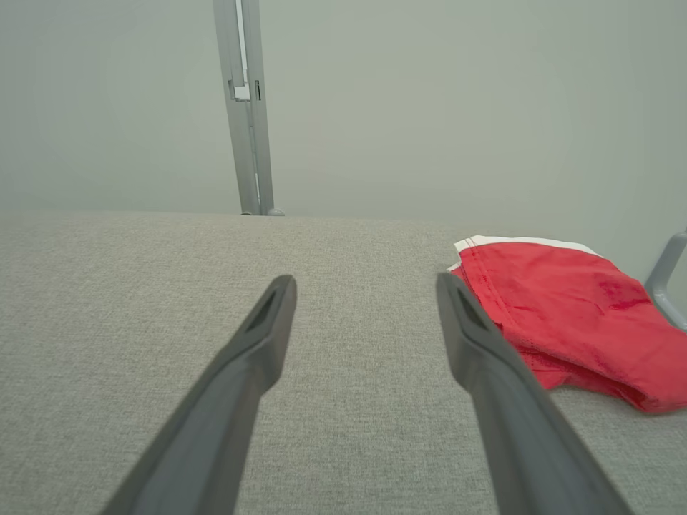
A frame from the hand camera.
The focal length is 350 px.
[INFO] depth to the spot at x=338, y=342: 10.5 in
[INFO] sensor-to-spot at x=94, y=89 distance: 26.3 in
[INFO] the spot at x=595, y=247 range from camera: 31.9 in
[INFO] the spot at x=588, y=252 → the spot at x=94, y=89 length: 33.5 in
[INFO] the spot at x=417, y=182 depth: 29.5 in
